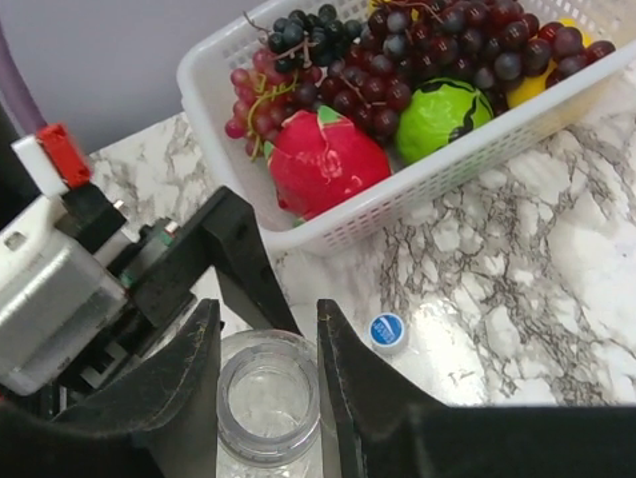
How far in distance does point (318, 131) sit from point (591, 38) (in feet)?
0.78

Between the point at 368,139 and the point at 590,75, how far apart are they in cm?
16.0

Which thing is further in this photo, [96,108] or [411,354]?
[96,108]

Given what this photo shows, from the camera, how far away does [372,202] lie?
0.37 metres

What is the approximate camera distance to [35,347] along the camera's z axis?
0.14 meters

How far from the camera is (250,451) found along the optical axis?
139 millimetres

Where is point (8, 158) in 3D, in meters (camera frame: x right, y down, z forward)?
(-0.123, -0.032, 0.201)

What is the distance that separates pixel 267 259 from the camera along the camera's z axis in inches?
9.59

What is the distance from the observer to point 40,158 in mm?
145

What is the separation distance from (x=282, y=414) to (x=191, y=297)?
14.6 cm

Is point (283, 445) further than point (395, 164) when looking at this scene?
No

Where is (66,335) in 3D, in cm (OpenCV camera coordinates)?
(-7.3, 2.8, 14.9)

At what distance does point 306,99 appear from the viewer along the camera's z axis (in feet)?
1.56

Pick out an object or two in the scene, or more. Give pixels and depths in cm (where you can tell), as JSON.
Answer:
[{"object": "fruit basket", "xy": [616, 36]}, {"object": "blue cap", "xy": [388, 330], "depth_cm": 41.1}, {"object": "bottle", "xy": [268, 403], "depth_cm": 13.8}, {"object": "marble table", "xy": [559, 294], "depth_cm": 40.3}]

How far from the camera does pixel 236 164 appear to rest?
447mm

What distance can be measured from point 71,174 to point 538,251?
0.37m

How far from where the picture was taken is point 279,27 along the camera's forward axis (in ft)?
1.54

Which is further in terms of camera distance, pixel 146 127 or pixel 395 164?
pixel 146 127
